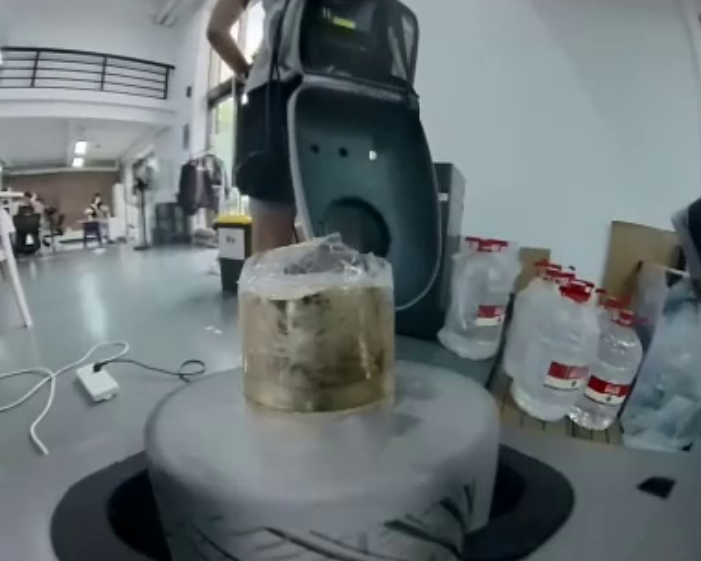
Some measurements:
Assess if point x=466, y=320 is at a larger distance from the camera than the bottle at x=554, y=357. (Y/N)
Y.

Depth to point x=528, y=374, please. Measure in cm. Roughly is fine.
96 centimetres.

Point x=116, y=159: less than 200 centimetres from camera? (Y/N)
N.

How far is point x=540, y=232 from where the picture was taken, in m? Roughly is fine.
1.60 metres.

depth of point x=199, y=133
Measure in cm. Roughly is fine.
398 centimetres.

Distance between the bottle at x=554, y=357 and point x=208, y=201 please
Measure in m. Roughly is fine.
4.19 metres.

